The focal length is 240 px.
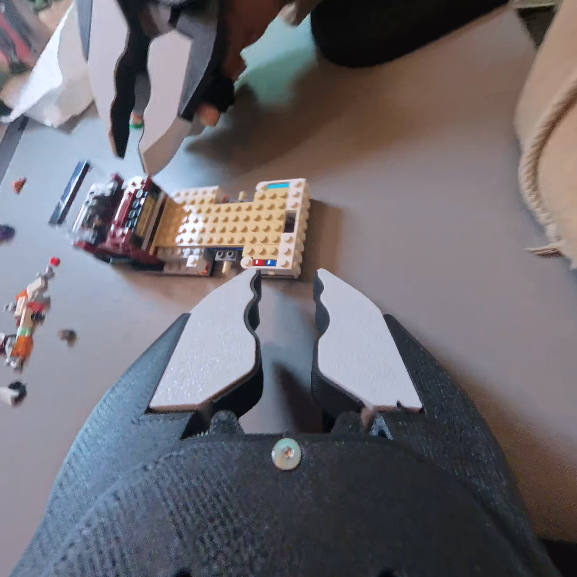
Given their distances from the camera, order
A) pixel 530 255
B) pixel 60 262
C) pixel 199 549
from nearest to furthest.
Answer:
1. pixel 199 549
2. pixel 530 255
3. pixel 60 262

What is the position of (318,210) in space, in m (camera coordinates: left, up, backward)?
(-0.021, 0.055, -0.171)

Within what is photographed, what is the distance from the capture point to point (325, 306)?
98mm

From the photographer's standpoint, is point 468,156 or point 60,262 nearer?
point 468,156

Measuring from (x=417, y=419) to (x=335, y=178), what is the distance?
16.1cm

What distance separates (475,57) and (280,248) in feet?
0.663

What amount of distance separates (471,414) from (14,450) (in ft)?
0.936

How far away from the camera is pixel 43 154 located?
12.17 inches

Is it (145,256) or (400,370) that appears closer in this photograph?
(400,370)

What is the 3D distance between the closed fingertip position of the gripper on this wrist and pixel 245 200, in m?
0.074

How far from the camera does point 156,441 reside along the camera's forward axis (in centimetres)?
5.5

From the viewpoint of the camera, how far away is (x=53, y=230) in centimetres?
25.2

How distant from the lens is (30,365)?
7.86 inches

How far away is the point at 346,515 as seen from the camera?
4.2cm

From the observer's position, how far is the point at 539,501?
3.86 inches

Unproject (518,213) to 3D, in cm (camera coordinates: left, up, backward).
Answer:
(-12.8, 4.2, -13.4)

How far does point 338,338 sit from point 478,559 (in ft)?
0.175

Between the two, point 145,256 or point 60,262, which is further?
point 60,262

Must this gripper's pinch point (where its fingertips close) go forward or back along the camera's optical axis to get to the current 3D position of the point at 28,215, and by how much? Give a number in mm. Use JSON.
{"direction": "forward", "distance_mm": 129}

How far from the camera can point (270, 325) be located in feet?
0.506

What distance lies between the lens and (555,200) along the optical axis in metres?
0.117

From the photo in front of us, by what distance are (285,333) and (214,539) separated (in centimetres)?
11.2

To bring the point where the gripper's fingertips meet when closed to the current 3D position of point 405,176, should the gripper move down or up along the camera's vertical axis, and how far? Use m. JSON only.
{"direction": "up", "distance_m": 0.065}

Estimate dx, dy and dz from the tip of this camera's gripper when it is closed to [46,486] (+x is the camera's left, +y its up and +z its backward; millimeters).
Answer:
(160, -141, -16)

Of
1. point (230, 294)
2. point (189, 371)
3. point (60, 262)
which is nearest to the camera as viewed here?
point (189, 371)

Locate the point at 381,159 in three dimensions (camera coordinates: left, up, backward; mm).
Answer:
(-65, 91, -170)

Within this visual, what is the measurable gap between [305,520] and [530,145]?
186 millimetres
